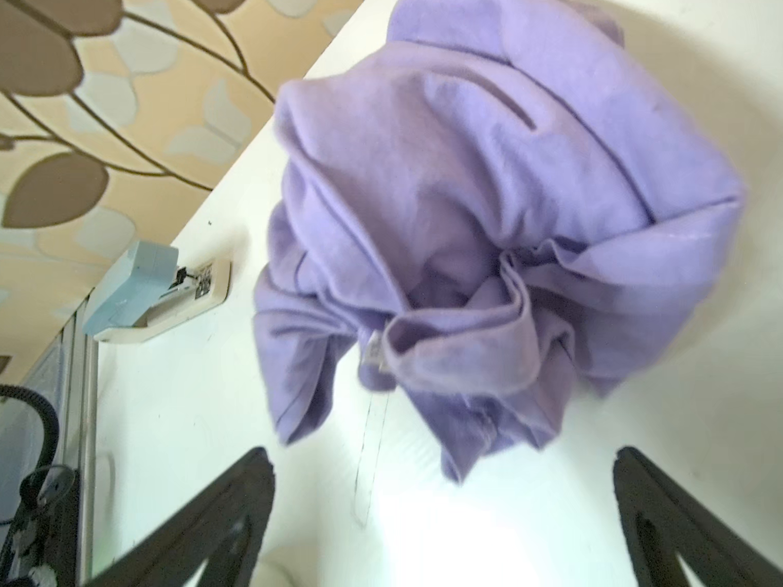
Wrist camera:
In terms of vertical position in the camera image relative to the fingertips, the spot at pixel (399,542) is further down.
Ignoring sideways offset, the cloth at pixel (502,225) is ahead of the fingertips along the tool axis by 0.051 m.
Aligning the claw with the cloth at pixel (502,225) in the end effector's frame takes 0.023 m to the right and 0.047 m up.
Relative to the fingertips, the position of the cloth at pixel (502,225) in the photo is higher.
